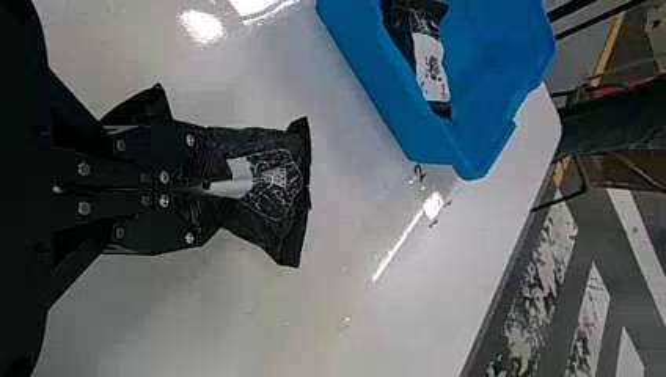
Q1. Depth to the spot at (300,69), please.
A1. ~298 mm

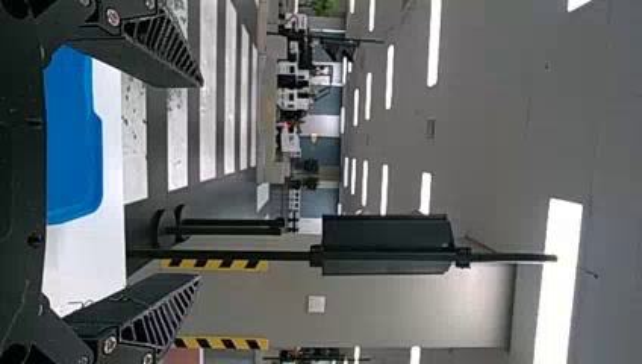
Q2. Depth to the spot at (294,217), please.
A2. ~12058 mm

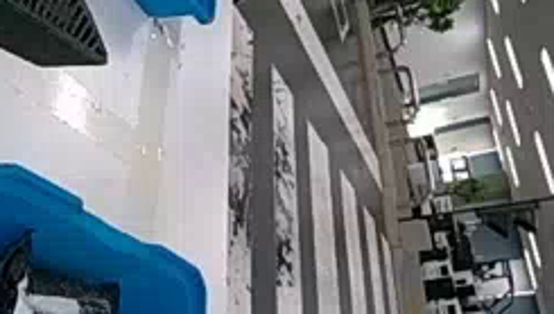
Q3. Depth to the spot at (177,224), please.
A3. ~570 mm

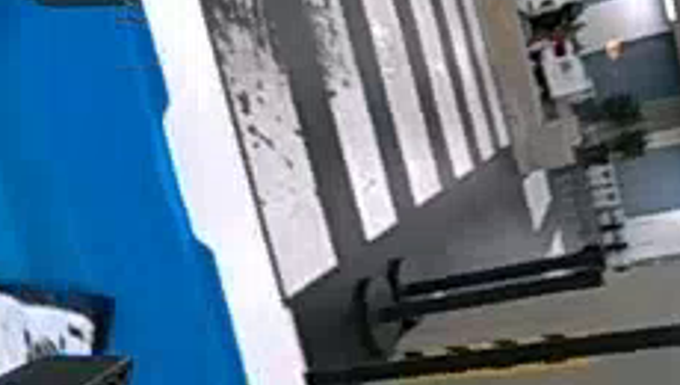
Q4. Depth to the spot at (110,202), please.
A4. ~369 mm

